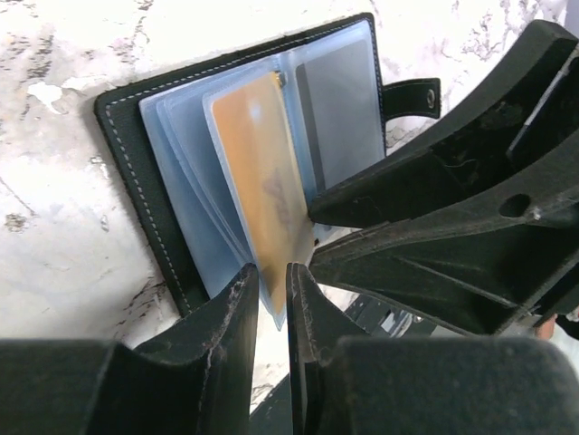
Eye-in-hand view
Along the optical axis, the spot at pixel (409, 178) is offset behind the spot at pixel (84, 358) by 14.0 cm.
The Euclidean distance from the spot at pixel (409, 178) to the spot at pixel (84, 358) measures 15.9 cm.
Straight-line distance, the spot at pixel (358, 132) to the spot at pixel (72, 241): 14.6 cm.
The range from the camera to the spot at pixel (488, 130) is 15.7 cm.
